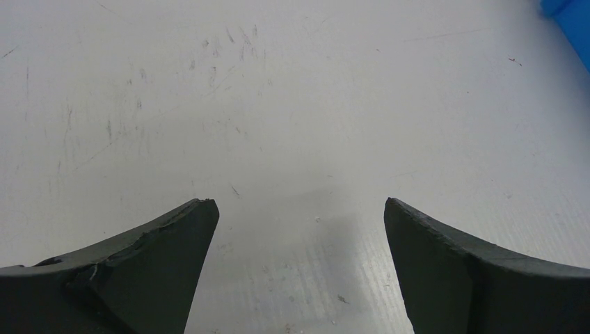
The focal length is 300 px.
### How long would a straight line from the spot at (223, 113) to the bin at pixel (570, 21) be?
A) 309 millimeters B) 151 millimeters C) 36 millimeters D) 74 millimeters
A)

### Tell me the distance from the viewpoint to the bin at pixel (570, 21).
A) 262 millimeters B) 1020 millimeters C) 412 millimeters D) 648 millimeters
A)

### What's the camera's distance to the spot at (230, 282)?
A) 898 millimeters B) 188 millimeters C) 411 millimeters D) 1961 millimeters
B)

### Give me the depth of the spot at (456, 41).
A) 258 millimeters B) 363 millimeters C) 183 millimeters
A)

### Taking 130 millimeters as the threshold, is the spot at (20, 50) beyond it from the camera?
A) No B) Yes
B)

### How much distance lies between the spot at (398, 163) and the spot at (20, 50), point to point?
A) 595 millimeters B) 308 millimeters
B)

